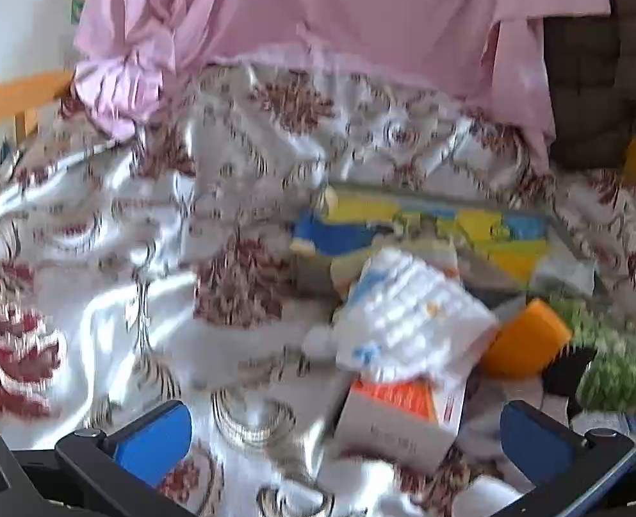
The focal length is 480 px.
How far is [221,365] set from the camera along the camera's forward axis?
370 mm

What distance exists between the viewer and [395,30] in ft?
3.545

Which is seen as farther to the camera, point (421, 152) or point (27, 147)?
point (421, 152)

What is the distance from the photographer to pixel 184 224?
1.926ft

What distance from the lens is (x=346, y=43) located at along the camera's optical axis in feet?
3.409

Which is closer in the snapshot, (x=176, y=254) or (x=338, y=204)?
(x=176, y=254)

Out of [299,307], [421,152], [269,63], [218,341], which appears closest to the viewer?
[218,341]

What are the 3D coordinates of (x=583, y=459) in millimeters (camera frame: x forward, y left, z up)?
(76, -51, -38)

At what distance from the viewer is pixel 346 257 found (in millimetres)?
457

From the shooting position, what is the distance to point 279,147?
2.400 ft

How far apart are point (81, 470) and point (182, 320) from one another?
33.8cm

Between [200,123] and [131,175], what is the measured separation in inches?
7.80

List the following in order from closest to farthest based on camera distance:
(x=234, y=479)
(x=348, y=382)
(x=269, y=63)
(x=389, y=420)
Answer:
1. (x=234, y=479)
2. (x=389, y=420)
3. (x=348, y=382)
4. (x=269, y=63)

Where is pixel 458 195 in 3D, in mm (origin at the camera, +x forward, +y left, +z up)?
(735, -222, 102)

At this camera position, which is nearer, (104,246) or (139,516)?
(139,516)

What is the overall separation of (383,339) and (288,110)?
573mm

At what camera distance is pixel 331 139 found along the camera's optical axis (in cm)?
76.9

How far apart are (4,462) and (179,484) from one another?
192mm

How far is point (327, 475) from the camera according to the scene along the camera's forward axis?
0.933 feet

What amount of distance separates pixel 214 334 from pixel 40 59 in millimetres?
1183

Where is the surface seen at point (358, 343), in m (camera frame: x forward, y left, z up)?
(0.332, -0.029, -0.059)

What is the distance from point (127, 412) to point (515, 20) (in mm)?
970

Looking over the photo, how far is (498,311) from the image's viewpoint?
428 millimetres
